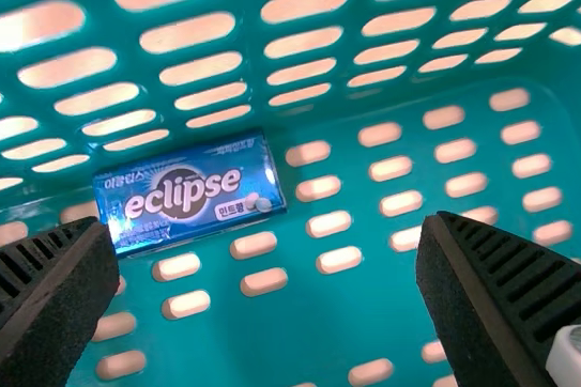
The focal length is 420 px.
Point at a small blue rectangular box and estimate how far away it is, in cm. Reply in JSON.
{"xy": [200, 190], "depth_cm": 17.7}
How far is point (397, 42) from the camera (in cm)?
15.3
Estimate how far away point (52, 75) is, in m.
0.11
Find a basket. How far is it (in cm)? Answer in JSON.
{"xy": [418, 78], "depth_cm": 19.0}
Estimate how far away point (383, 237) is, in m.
0.20
